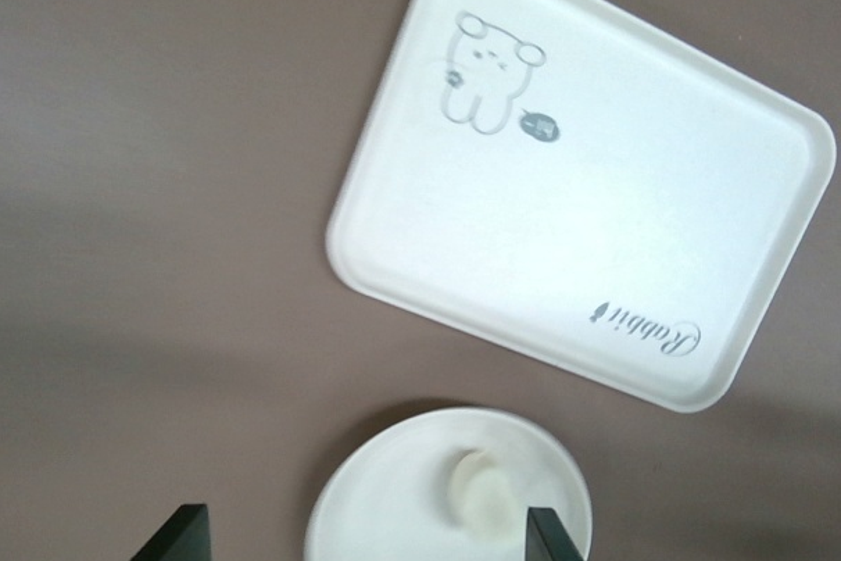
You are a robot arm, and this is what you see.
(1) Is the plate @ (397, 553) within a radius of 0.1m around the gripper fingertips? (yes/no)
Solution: No
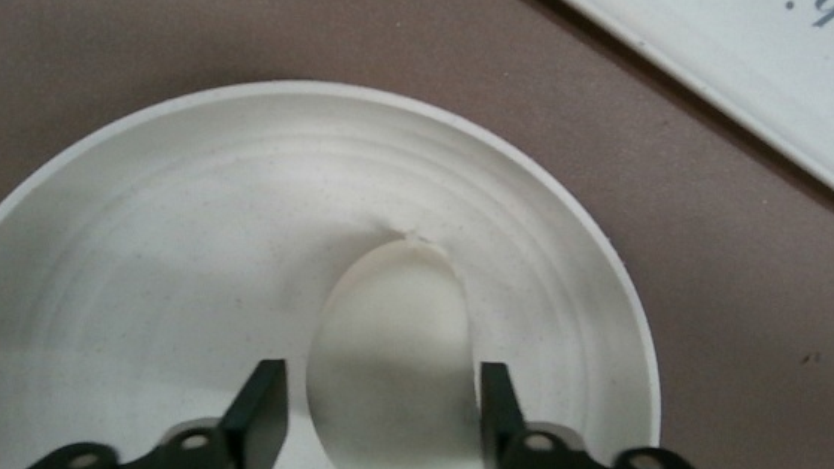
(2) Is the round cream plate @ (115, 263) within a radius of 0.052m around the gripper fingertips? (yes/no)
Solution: No
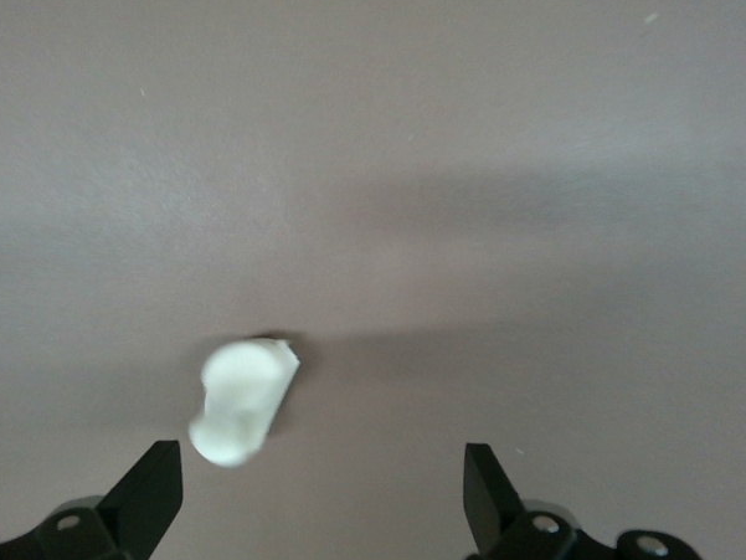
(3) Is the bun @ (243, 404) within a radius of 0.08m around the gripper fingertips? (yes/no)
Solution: No
